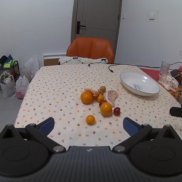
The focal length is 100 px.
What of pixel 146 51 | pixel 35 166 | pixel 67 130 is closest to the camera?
pixel 35 166

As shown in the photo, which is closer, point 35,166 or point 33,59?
point 35,166

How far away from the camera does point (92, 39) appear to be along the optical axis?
1.019m

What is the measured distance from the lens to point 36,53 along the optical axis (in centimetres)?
155.2

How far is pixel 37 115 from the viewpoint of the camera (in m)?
0.273

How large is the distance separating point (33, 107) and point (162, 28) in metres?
1.359

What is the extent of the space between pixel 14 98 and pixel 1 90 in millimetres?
514

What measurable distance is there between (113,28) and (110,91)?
69.10 inches

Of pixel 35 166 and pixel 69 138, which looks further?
pixel 69 138

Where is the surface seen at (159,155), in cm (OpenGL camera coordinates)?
(4.2, -3.9, -4.4)

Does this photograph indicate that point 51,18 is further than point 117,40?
No

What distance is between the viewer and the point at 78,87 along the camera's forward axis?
425 millimetres

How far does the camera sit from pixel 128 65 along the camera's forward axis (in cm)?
75.5

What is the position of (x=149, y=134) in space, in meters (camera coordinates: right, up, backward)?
(0.053, -0.039, -0.078)

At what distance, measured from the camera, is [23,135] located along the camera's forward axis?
3.07 inches

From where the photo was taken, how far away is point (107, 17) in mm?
1510

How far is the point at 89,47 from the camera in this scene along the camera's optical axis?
1.017 m

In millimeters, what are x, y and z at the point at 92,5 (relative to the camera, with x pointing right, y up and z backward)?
(29, 1462, -1327)

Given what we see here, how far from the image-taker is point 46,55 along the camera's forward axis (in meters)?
1.624

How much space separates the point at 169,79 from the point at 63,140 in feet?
2.112

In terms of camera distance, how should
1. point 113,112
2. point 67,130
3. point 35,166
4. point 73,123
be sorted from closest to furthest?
point 35,166 → point 67,130 → point 73,123 → point 113,112

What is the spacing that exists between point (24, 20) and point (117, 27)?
65.66 inches

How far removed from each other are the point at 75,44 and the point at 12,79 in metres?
1.150
